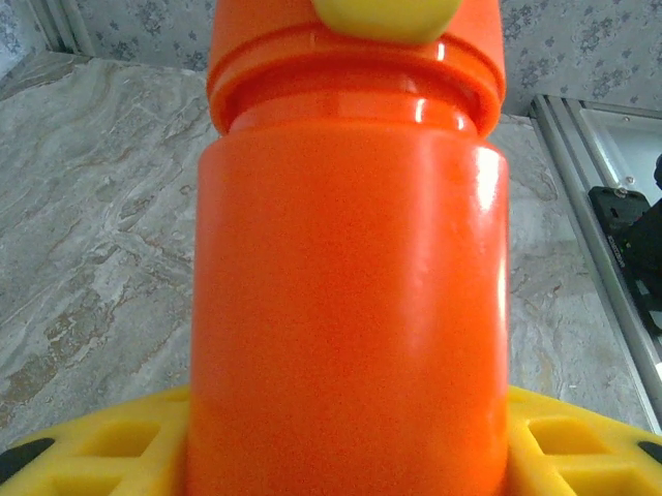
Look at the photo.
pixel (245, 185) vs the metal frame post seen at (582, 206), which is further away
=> I'd go with the metal frame post seen at (582, 206).
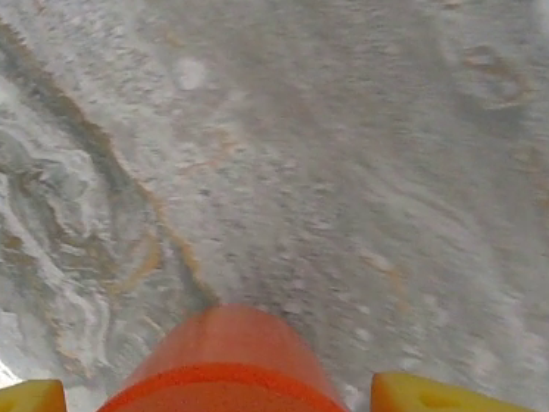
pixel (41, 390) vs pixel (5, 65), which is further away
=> I'd go with pixel (5, 65).
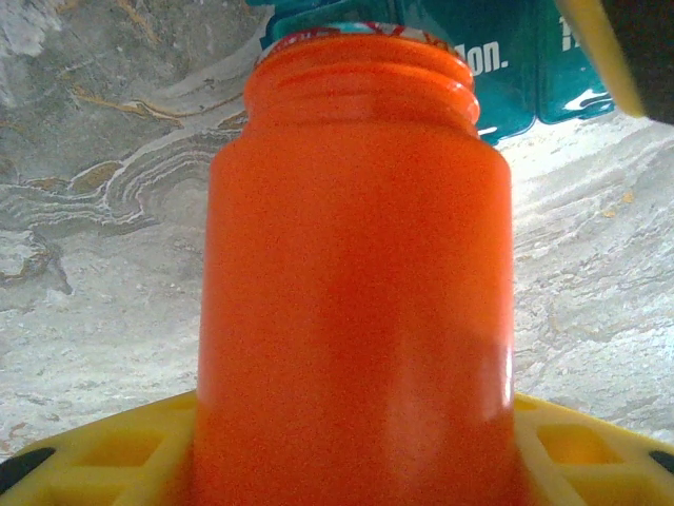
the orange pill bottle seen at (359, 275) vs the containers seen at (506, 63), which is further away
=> I'd go with the containers.
